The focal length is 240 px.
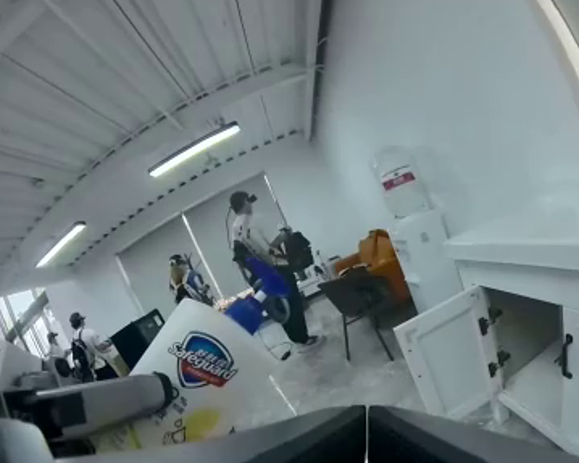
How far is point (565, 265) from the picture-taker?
0.233 meters

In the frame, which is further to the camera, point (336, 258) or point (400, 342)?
point (336, 258)

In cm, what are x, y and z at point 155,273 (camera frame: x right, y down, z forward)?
(-245.0, 66.5, 444.7)

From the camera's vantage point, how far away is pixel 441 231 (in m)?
1.328

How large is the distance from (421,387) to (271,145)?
4.328 meters

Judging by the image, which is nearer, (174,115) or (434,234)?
(434,234)

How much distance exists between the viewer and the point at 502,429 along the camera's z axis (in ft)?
1.612

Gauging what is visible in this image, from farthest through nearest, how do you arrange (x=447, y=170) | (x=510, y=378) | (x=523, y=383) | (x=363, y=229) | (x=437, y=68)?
(x=363, y=229)
(x=447, y=170)
(x=437, y=68)
(x=510, y=378)
(x=523, y=383)

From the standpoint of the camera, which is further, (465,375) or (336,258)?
(336,258)

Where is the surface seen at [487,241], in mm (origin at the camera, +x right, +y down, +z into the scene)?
(432, 4, 427)

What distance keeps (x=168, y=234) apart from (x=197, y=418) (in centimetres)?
478.8

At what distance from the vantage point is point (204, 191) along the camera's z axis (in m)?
4.422

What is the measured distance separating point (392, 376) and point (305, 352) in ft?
3.768

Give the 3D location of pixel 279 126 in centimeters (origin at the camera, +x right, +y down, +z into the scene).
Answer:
(-20.3, -165.7, 397.4)

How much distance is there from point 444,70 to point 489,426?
163.8 cm

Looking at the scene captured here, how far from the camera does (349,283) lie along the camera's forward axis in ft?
4.953

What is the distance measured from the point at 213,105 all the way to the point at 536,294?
10.168ft

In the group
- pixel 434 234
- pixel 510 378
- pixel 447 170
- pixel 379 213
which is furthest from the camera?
pixel 379 213

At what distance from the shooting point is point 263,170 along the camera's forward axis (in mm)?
4348

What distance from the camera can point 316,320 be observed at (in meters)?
2.977

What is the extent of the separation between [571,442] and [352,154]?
9.344 feet

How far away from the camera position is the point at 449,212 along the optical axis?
1279mm

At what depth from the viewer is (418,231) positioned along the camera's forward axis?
1.350m
